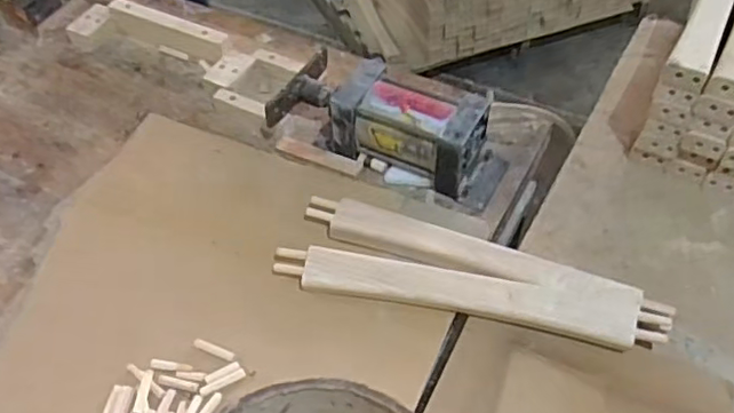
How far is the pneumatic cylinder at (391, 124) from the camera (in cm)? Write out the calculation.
Opposite edges: (288, 81), (485, 157)
Real span ≈ 28.2 cm
Apparent span = √((485 - 288)² + (157 - 81)²) = 211 px
Focal length ≈ 670 px
Depth = focal length · real span / apparent span = 670 · 28.2 / 211 = 89.5 cm
